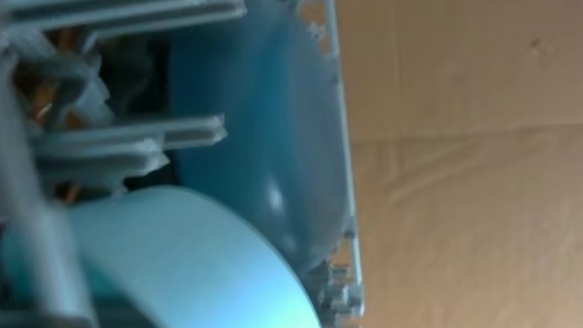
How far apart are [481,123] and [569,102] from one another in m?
0.126

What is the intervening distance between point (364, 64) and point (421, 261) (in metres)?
0.334

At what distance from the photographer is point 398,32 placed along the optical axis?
0.691 metres

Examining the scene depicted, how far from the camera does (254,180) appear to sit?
0.789 feet

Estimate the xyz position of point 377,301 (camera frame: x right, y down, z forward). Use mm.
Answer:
(152, 241, 795)

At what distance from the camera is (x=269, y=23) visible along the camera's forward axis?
0.269 m

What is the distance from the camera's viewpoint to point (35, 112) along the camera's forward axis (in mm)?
210

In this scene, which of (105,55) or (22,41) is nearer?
(22,41)

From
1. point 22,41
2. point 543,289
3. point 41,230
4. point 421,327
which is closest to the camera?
point 41,230

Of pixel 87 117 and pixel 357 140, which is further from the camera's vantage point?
pixel 357 140

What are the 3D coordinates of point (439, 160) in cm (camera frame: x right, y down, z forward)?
(23.3, -0.6, 71.7)

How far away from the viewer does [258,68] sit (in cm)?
24.9

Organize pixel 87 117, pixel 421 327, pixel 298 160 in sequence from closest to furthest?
pixel 87 117 → pixel 298 160 → pixel 421 327

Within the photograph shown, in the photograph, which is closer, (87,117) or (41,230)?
(41,230)

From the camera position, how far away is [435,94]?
69.6 centimetres

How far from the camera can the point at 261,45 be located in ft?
0.840

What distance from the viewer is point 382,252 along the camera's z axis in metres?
0.772

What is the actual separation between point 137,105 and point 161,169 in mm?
37

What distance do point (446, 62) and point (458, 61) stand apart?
0.017 meters

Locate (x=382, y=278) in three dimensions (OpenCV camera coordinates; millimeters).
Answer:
(157, 197, 784)

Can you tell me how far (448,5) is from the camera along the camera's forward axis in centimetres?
66.6

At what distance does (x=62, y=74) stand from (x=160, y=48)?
0.156ft

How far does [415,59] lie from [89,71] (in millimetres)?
550
